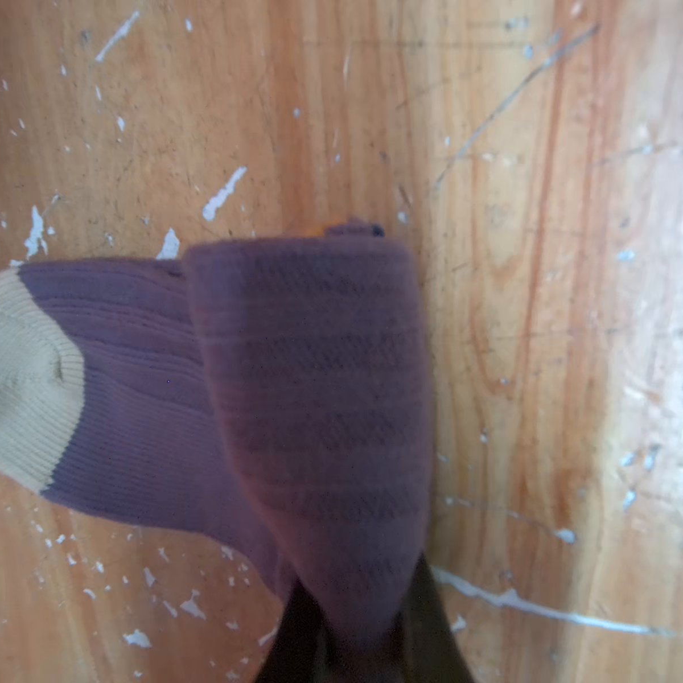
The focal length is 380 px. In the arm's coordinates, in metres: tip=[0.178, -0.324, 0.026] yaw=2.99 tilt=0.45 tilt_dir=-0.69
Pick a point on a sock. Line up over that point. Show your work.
Sock: at (74, 396)
Where the gripper would land: (376, 507)
Gap right in the image ≈ -0.105 m
Gap up in the image ≈ 0.019 m
Image right, in the arm's axes = (cos(yaw), sin(yaw)) = (cos(2.99), sin(2.99)) = (-0.989, 0.151)
Image up, in the arm's axes = (-sin(yaw), cos(yaw)) = (-0.151, -0.989)
Move = gap right × image right + gap up × image up = -0.105 × (-0.989, 0.151) + 0.019 × (-0.151, -0.989) = (0.101, -0.035) m
Target = tip + move = (0.178, -0.324) + (0.101, -0.035) = (0.279, -0.359) m
Distance to move = √(0.101² + (-0.035)²) = 0.107 m
Lined up to begin with (within 0.02 m)? 0.107 ≥ 0.02, so no
